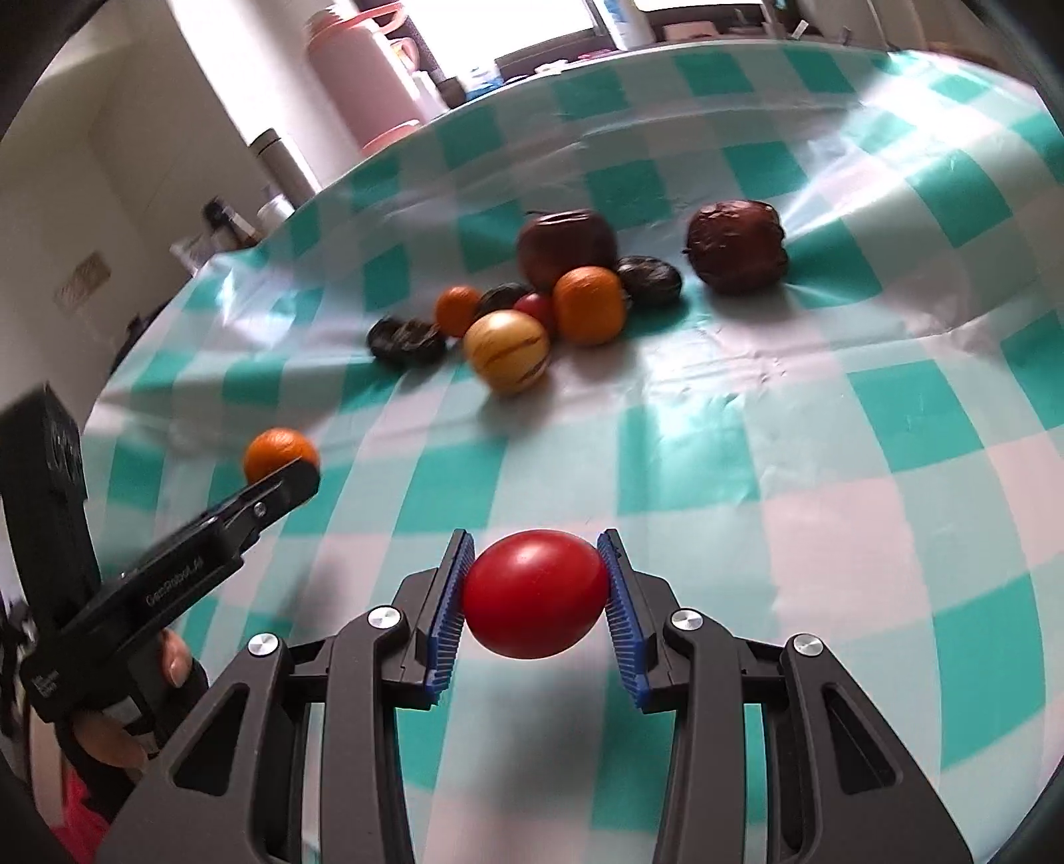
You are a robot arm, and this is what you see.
**Question:** For grasp planning: is the width of the orange seen at 589,295 less than 2.3 cm? Yes or no?
**Answer:** no

**Question:** Moving the red tomato seen at 537,589 so it sits at the dark wrinkled fruit seen at 737,253: farther from the camera, or closer to the camera?
**Answer:** farther

**Question:** Horizontal direction for moving the brown fruit seen at 556,244 to the dark wrinkled fruit seen at 737,253? (left/right)
**Answer:** right

**Question:** Which way, left or right, should the red tomato seen at 537,589 be dragged across the image to reach the dark wrinkled fruit seen at 737,253?
**Answer:** right

**Question:** With the camera as the reference point, is the red tomato seen at 537,589 farther or closer than the orange seen at 589,295?
**Answer:** closer

**Question:** Image-space vertical direction needed to move the red tomato seen at 537,589 onto the orange seen at 589,295: up or down?
**Answer:** up

**Question:** Imagine the robot picked up the red tomato seen at 537,589 and placed it at the brown fruit seen at 556,244. Would it have moved the object closer to the camera or farther from the camera?
**Answer:** farther

